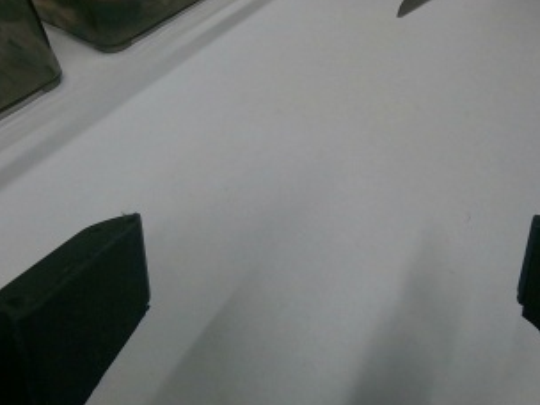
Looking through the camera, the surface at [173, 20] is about 0.224 metres away.
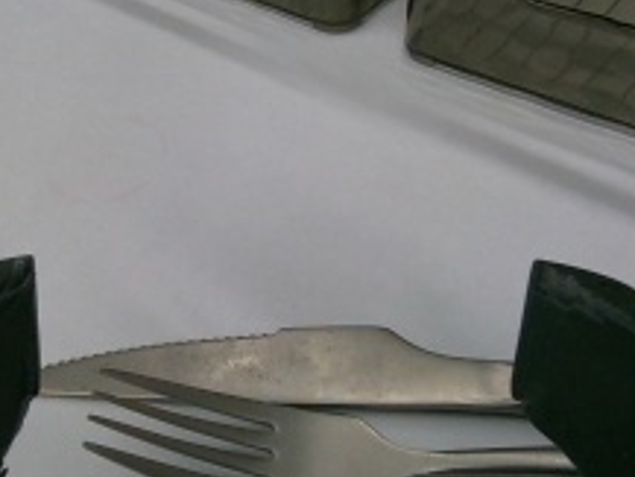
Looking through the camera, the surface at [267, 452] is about 0.136 metres away.
